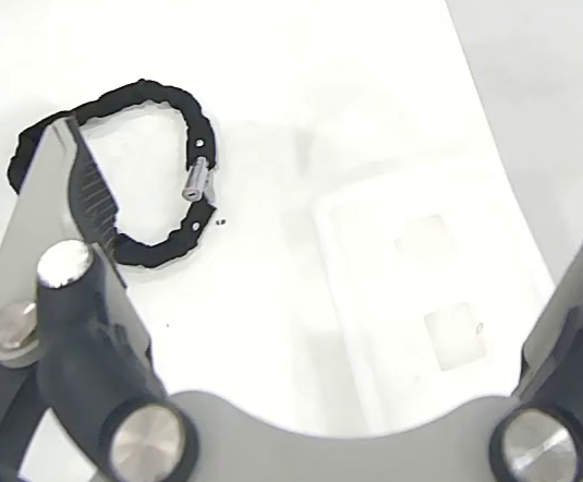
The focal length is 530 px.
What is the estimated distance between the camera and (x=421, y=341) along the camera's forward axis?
496 millimetres

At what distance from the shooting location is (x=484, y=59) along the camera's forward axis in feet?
3.927

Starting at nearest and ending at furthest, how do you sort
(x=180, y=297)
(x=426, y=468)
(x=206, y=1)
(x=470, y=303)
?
(x=426, y=468) → (x=470, y=303) → (x=180, y=297) → (x=206, y=1)

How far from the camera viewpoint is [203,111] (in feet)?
1.850

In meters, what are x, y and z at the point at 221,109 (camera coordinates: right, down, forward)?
(-0.082, -0.144, 0.581)

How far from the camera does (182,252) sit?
53.8cm

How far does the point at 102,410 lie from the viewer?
77mm

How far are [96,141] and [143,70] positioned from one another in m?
0.094

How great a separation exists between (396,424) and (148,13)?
1.683ft

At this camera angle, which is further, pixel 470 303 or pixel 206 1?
pixel 206 1

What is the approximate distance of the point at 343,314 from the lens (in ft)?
1.765

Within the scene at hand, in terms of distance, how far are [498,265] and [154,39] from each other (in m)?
0.456

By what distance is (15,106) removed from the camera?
59.4 cm

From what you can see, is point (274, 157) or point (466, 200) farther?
point (274, 157)

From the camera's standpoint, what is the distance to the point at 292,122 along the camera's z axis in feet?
1.884

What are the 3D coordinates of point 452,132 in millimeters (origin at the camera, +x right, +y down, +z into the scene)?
(177, -116, 563)

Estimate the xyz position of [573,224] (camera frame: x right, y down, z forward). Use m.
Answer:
(0.615, -0.023, 1.111)

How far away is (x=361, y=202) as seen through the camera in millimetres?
516

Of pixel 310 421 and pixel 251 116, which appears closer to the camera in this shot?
pixel 310 421

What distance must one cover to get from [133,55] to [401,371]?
1.453 ft

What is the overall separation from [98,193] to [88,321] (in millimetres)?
36

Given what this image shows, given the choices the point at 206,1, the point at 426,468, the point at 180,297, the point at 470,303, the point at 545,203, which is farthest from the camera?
the point at 545,203

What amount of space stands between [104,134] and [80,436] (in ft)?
1.821
